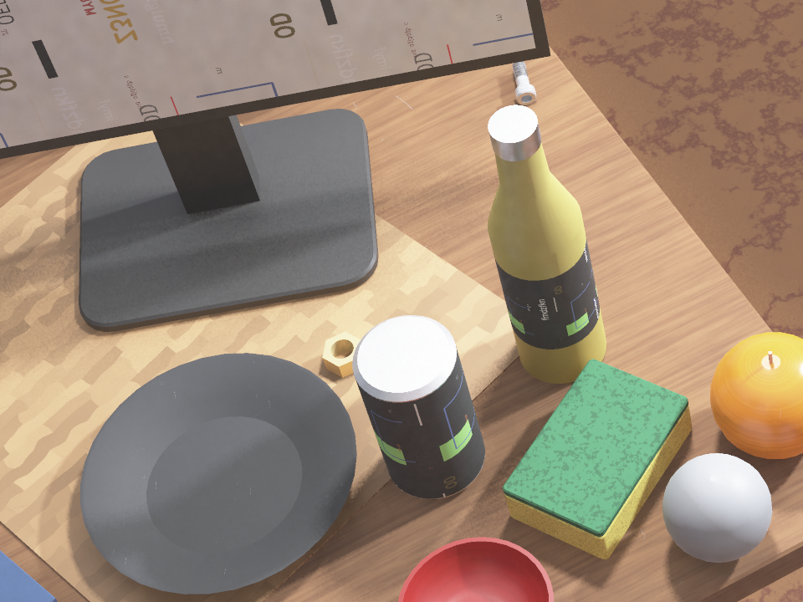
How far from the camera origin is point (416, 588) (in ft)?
4.58

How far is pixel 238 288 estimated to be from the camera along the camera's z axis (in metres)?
1.58

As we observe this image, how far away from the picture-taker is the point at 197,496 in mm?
1486

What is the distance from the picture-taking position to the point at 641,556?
1401mm

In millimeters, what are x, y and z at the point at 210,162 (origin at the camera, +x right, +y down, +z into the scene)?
(-137, -99, 1590)

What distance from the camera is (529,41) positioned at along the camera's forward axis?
1.50 m

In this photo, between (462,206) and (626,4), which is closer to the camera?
(462,206)

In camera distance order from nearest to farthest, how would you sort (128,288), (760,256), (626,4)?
(128,288), (760,256), (626,4)

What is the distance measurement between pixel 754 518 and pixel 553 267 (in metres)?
0.20

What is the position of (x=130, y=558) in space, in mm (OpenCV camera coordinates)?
(-177, 168, 1451)

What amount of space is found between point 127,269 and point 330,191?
0.518ft

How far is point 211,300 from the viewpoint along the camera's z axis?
1.58 m

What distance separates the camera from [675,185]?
8.706 feet

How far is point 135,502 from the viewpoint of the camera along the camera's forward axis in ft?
4.88

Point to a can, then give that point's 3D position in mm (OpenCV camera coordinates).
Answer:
[419,406], at (11, 65, 1367)

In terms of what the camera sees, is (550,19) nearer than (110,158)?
No

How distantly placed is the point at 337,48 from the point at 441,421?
27.7 centimetres

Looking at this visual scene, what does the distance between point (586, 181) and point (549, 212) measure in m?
0.23

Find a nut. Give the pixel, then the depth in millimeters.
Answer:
[336, 349], 1536 millimeters
